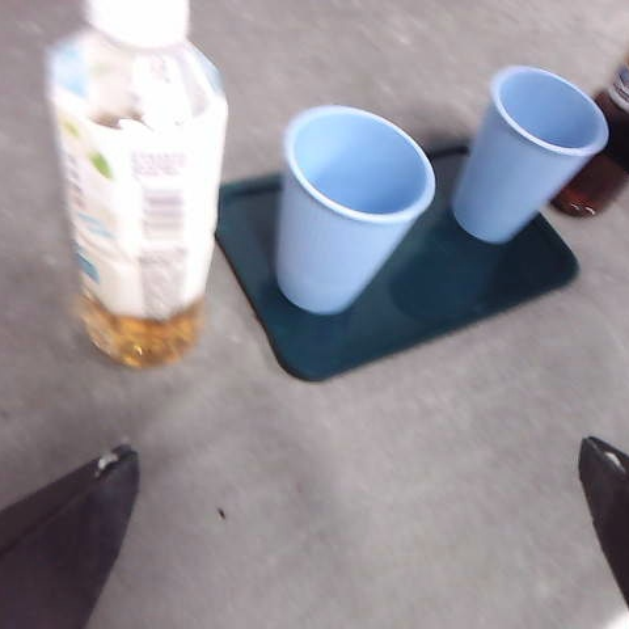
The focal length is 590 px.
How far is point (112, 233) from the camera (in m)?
0.248
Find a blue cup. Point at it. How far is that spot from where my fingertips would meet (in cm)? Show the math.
Where the fingertips would meet: at (365, 458), depth ≈ 12.3 cm
Blue cup: at (503, 193), depth ≈ 42.9 cm
Ahead = object depth - fingertip depth = 42.9 - 12.3 = 30.6 cm
Right of the fingertips ≈ 10.2 cm
Down from the fingertips ≈ -11.8 cm
Straight-line distance = √(ahead² + right² + down²) = √(30.6² + 10.2² + (-11.8)²) = 34.3 cm
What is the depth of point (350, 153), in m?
0.362
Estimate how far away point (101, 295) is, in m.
0.293
